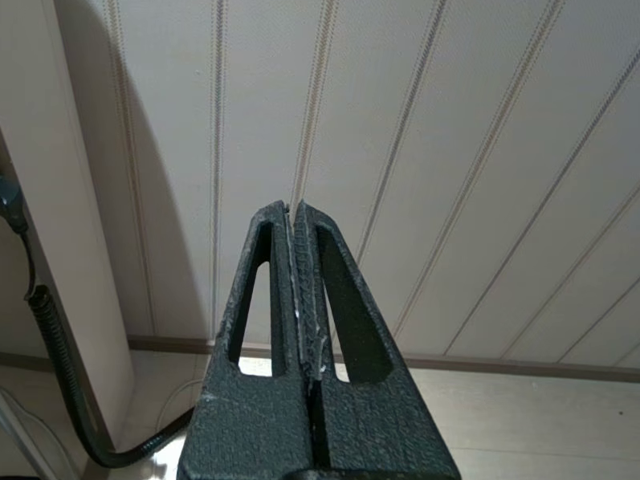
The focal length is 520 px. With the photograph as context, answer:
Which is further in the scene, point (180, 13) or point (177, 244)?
point (177, 244)

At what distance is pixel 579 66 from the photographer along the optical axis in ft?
1.956

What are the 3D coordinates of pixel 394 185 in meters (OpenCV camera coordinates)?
(0.099, -0.076, 0.736)

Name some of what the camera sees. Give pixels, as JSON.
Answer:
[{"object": "black corrugated cable", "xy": [51, 334]}]

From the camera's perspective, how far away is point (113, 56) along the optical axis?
23.07 inches

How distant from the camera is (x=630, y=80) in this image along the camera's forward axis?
1.998 ft

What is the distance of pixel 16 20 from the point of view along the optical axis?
0.415 meters

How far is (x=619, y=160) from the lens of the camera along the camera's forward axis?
0.692 m

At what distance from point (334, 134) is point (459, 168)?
0.174m

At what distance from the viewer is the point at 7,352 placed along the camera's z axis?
1.039 m

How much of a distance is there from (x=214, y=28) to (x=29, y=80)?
0.211 metres

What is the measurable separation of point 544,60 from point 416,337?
23.21 inches

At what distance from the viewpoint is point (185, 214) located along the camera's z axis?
79.4 centimetres

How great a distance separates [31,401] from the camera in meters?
0.976

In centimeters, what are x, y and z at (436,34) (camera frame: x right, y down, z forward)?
(12.1, -22.0, 56.9)

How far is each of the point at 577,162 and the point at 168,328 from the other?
79.0 centimetres

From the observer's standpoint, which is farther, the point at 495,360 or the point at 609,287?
the point at 495,360

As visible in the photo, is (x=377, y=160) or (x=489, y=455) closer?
(x=377, y=160)
